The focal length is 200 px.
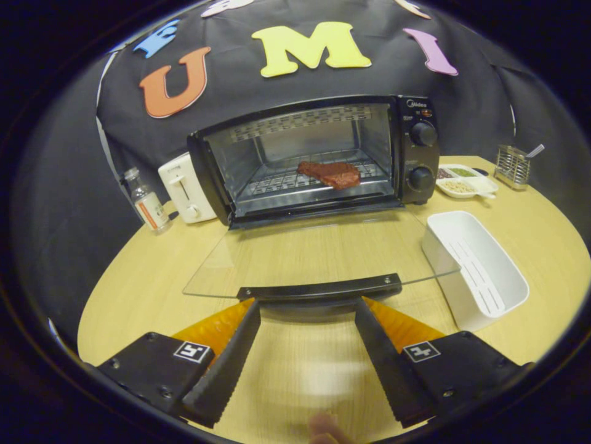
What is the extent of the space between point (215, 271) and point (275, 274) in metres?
0.09

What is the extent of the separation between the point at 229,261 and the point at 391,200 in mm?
249

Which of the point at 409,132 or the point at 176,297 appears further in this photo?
the point at 176,297

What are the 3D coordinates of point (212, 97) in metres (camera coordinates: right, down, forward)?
(-0.269, -0.444, 0.456)

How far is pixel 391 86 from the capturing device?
0.41 m

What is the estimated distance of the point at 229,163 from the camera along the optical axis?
0.29 meters

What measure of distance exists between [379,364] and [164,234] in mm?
478

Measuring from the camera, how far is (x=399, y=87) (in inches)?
16.10

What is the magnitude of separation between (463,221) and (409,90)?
562mm

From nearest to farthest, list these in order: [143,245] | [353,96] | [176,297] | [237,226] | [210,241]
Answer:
[353,96], [176,297], [237,226], [210,241], [143,245]

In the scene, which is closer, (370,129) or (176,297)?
(176,297)

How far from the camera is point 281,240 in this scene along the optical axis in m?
0.28

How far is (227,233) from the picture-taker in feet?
1.06

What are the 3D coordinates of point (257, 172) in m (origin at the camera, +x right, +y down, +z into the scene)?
(-0.082, -0.121, 0.408)

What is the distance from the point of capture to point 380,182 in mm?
270

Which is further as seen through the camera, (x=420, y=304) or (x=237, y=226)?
(x=237, y=226)

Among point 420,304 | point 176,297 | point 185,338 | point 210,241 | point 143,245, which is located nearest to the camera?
point 185,338

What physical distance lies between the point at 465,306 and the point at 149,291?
397 mm

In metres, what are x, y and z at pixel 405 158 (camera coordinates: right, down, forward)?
(0.140, -0.095, 0.216)

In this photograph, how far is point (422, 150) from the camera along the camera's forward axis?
0.20m

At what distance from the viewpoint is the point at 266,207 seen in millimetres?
296

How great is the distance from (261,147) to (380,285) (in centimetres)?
42.4

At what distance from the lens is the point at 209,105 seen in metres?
0.47
